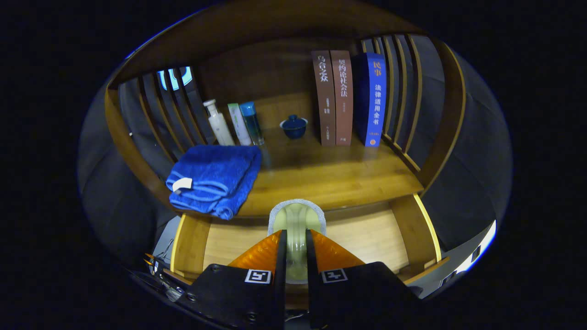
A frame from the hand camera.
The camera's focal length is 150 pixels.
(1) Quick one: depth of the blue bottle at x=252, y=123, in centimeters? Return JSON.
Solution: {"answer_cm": 35.5}
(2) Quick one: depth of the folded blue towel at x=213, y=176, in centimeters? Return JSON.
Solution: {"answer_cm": 23.3}
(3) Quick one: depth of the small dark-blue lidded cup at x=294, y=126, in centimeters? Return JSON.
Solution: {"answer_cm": 36.7}
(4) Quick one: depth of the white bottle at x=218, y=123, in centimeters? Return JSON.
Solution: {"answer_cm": 34.3}
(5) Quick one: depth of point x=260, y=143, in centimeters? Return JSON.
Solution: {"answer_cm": 40.8}
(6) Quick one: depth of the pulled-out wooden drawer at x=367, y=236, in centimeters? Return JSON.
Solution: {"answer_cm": 28.0}
